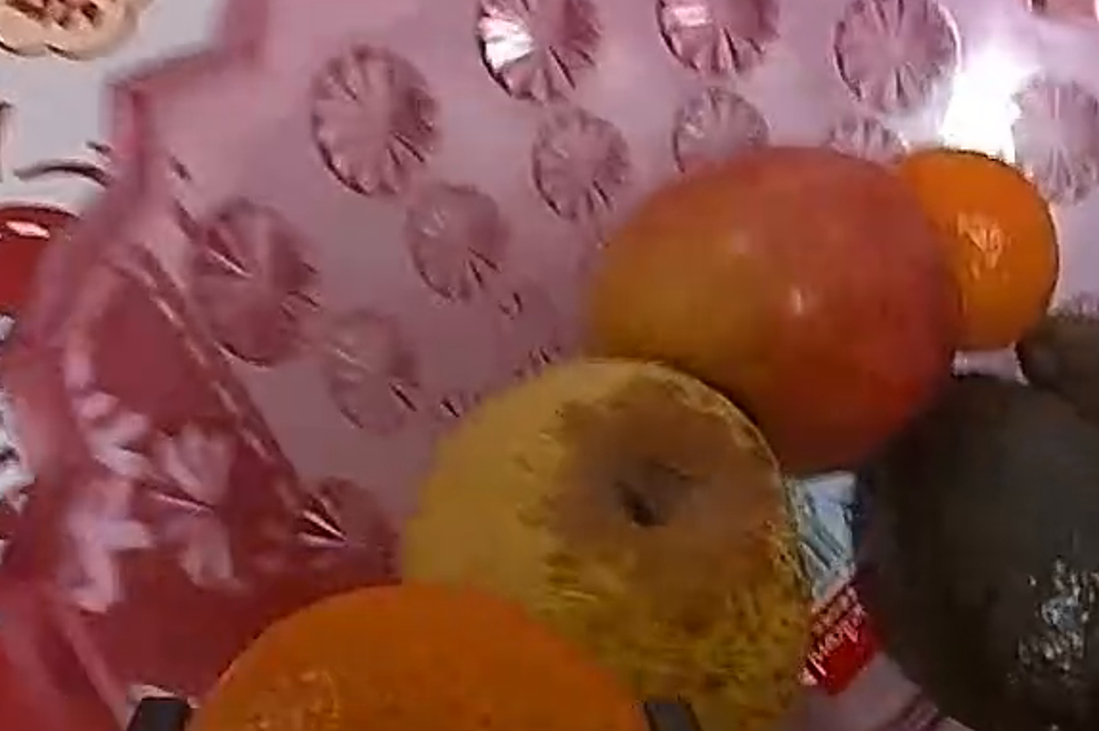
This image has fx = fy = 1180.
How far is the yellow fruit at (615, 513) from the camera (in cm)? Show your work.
Real size: about 6.1 cm
Opposite edges: (455, 426), (808, 619)
Size in pixels = sqrt((808 - 455)^2 + (619 - 426)^2) = 402 px
Distance = focal length * real size / size in pixels = 1180 * 6.1 / 402 = 17.9 cm
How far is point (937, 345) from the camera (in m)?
0.20
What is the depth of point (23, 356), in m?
0.17
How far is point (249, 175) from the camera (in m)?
0.20
